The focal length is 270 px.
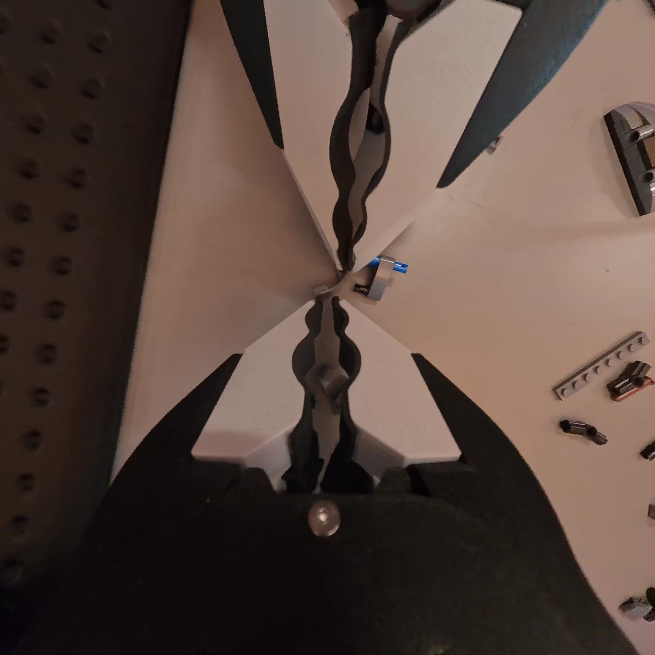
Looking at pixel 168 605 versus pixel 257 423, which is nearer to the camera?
pixel 168 605

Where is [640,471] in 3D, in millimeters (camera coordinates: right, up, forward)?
(194, -89, 170)

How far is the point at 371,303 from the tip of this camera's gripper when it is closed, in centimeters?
2.8

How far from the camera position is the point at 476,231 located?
0.540ft

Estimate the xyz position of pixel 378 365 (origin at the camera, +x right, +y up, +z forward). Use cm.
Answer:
(1.7, -1.3, 9.0)

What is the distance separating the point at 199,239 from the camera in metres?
0.159

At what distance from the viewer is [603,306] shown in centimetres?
16.8

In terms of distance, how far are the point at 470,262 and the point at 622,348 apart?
10.5 cm

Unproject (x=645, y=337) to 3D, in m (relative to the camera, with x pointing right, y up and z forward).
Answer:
(0.190, -0.006, 0.164)

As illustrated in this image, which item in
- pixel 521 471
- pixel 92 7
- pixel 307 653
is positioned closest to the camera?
pixel 307 653

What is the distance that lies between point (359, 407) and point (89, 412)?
0.151 meters

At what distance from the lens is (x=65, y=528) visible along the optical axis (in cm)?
14.3

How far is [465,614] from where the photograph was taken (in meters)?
0.039

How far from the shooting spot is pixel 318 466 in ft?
0.536

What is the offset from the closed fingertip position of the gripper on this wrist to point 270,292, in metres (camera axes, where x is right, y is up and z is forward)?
(-0.034, 0.006, 0.009)

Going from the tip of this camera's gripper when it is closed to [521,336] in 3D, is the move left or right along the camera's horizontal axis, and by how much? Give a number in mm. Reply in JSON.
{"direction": "right", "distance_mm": 117}

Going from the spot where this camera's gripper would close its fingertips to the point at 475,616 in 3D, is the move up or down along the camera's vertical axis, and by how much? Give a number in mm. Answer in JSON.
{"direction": "down", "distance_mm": 56}

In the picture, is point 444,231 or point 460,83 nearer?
point 460,83

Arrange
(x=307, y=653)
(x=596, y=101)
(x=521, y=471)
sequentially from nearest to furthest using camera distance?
(x=307, y=653) < (x=521, y=471) < (x=596, y=101)

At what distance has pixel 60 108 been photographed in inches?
5.28

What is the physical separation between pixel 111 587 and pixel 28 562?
0.172m

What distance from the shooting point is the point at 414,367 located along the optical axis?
0.089 m

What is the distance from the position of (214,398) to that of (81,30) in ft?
0.638

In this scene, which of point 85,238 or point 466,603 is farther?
point 85,238

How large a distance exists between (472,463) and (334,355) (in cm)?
10.6

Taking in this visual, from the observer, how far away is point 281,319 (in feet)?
0.530

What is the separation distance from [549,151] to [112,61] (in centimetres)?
24.3
